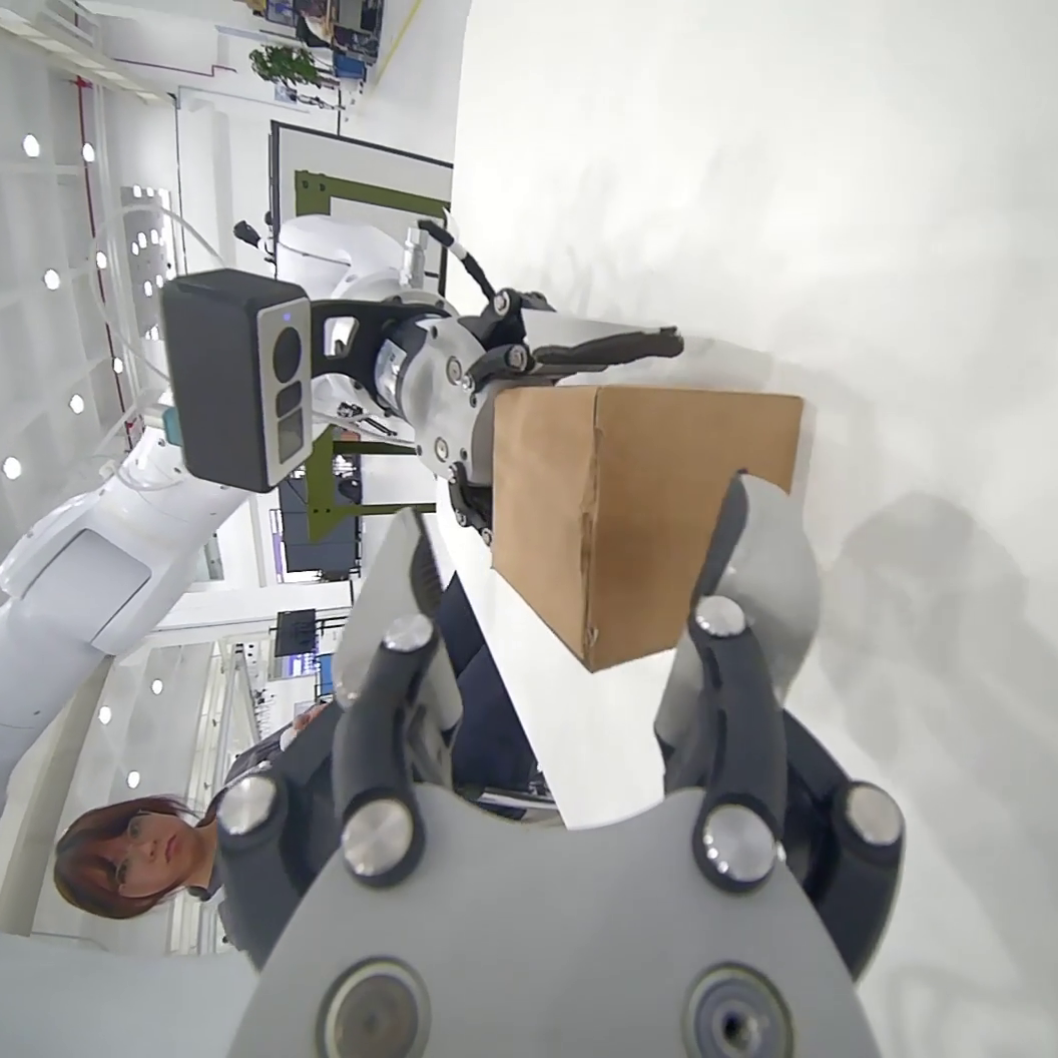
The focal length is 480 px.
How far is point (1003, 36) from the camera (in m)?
0.099
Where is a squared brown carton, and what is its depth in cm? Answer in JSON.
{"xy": [613, 483], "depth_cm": 13.4}
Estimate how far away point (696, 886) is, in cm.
5.1
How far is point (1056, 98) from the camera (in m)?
0.093
